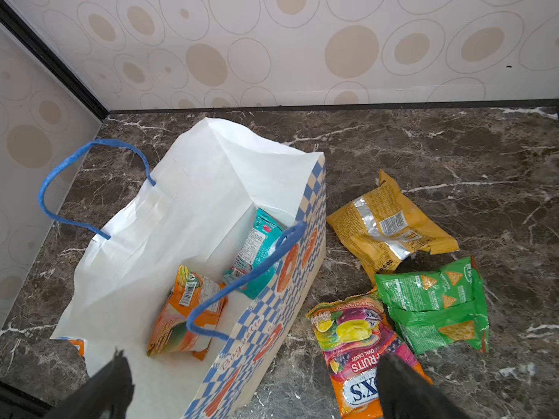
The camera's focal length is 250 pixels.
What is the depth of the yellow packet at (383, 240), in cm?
41.5
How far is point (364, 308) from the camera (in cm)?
39.0
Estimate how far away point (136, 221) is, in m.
0.28
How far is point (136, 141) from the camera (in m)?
0.73
